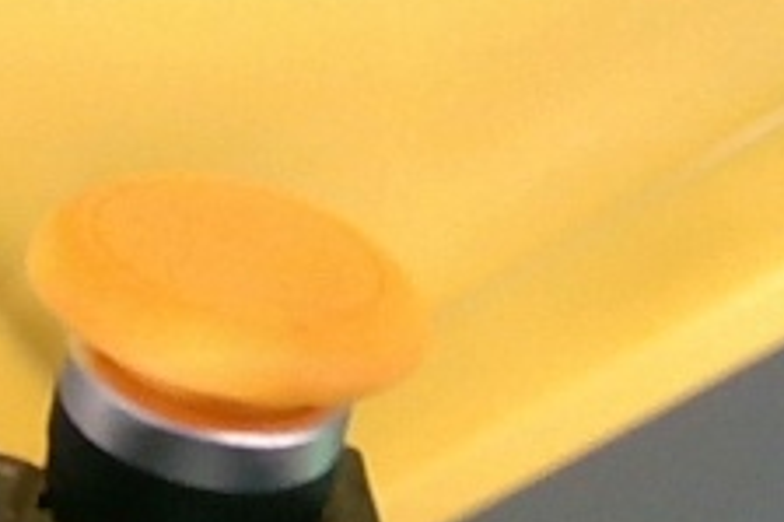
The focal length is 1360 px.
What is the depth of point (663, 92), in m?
0.26
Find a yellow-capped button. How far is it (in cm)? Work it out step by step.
Pixel: (222, 303)
Endpoints: (43, 299), (418, 299)
Size in pixels = 418 − 43 = 375 px
Physical size ≈ 3.8 cm
Depth = focal length × physical size / size in pixels = 1360 × 3.8 / 375 = 13.8 cm
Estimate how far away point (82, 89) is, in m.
0.26
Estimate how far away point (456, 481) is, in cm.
26.1
